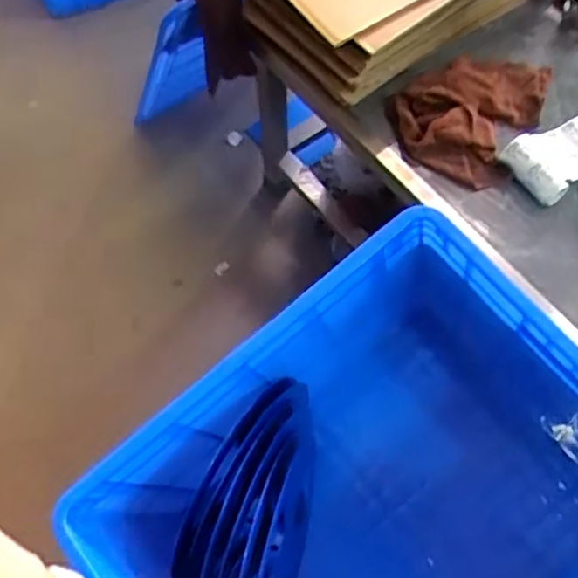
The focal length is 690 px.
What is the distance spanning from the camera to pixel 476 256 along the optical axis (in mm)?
786

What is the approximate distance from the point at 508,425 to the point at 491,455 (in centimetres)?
6.9

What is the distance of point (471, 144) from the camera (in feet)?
2.945

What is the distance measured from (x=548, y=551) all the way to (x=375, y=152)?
633 millimetres

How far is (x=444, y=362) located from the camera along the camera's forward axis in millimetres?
1067

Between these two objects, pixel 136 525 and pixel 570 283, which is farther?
pixel 136 525

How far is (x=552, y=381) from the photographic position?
1.024m

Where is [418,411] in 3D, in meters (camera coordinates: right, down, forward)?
(0.198, 0.188, 1.052)

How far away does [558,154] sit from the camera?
2.964ft

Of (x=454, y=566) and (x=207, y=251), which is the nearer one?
(x=454, y=566)

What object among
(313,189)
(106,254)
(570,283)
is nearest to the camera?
(570,283)

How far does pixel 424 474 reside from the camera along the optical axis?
41.61 inches

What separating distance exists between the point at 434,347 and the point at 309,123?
0.524 m

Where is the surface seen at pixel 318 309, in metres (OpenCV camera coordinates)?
(0.035, 0.025, 0.836)

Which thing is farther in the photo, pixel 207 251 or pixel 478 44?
pixel 207 251

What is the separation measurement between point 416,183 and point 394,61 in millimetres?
161

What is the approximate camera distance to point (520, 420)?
1.068 meters

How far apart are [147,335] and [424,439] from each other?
64.4cm

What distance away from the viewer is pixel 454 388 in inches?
42.59

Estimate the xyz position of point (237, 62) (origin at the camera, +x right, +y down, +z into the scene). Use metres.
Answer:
(-0.083, -0.362, 1.107)

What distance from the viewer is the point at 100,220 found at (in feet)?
4.571

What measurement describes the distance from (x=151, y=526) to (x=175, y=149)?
711mm

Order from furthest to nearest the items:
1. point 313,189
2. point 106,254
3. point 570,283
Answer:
point 106,254 > point 313,189 > point 570,283
